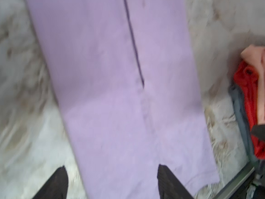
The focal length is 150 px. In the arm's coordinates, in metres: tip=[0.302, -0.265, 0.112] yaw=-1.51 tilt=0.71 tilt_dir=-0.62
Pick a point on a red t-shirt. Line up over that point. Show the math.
Red t-shirt: pixel (245, 81)
Where the gripper would land: (72, 141)
Error right in the picture ≈ 0.335 m
Error up in the picture ≈ 0.076 m
Picture right, in the arm's axes = (cos(yaw), sin(yaw)) = (cos(-1.51), sin(-1.51)) = (0.061, -0.998)
Picture up, in the arm's axes = (-sin(yaw), cos(yaw)) = (0.998, 0.061)
Move = error right × picture right + error up × picture up = 0.335 × (0.061, -0.998) + 0.076 × (0.998, 0.061) = (0.096, -0.330) m
Goal = tip + move = (0.302, -0.265) + (0.096, -0.330) = (0.398, -0.595) m
Length of the move = √(0.096² + (-0.330)²) = 0.344 m
Lined up to begin with (within 0.02 m)? 0.344 ≥ 0.02, so no
